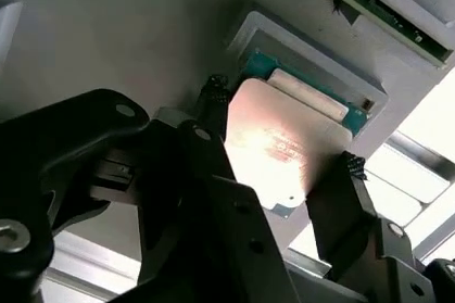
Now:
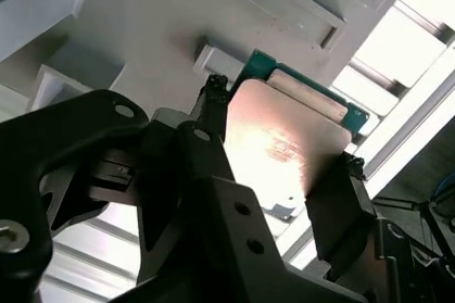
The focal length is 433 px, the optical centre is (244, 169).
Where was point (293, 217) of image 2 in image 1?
out of view
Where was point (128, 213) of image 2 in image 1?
out of view
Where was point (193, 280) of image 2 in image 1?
on the gripper
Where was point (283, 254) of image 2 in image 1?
out of view
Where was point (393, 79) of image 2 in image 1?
[444, 158]
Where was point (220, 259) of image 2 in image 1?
on the gripper
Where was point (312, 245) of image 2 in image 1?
out of view
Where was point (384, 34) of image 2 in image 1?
[437, 101]
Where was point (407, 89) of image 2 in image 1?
out of view
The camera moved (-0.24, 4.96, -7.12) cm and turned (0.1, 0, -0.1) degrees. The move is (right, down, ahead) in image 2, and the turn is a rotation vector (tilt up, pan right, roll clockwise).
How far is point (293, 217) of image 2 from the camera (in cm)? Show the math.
In image 1: out of view, so can't triangulate
Depth: about 31.9 cm
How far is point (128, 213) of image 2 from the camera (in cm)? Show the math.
In image 1: out of view, so can't triangulate
Depth: about 31.8 cm
